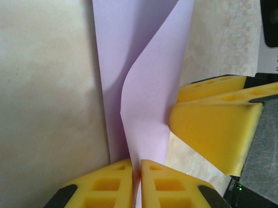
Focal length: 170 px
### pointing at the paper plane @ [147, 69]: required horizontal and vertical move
0.5 centimeters to the right, 5.0 centimeters up

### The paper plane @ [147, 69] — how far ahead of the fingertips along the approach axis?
1.7 centimeters

